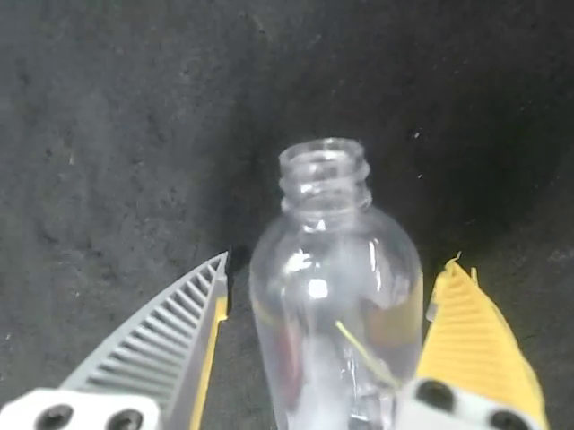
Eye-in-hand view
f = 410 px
Relative to the camera, is the spot at pixel x=31, y=262 farther off than the spot at pixel x=147, y=57?
[A] No
[B] Yes
Answer: B
Give me the range from the camera to the spot at pixel x=466, y=174.
[A] 34.8 centimetres
[B] 19.7 centimetres
[C] 11.2 centimetres
[D] 6.4 centimetres
Answer: C
Next, the distance between the spot at pixel x=424, y=38 and the spot at pixel x=407, y=202.
[A] 6.7 centimetres
[B] 4.3 centimetres
Answer: B
What distance is the spot at pixel x=569, y=287 from the camera at?
[A] 2.9 centimetres
[B] 12.3 centimetres
[C] 6.0 centimetres
[D] 1.4 centimetres
Answer: B
How far away does the spot at pixel x=424, y=38 sit from the point where this was shot?
[A] 19.6 centimetres
[B] 10.1 centimetres
[C] 38.0 centimetres
[D] 74.0 centimetres
Answer: B
